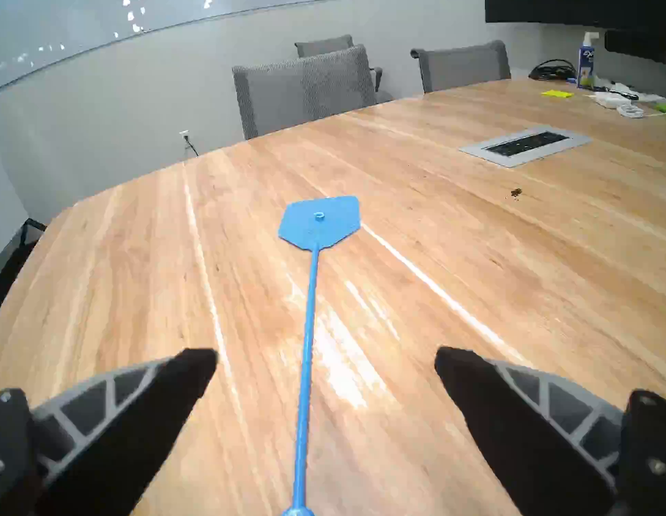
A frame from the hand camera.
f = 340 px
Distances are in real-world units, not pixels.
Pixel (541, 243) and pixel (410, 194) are 18.8 cm apart.
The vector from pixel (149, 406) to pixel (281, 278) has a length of 28.0 cm.
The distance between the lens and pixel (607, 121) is 66.5 cm.
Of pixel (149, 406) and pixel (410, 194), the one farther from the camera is pixel (410, 194).
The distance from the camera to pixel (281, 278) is 35.4 cm.
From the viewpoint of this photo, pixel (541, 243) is 33.8 cm away.
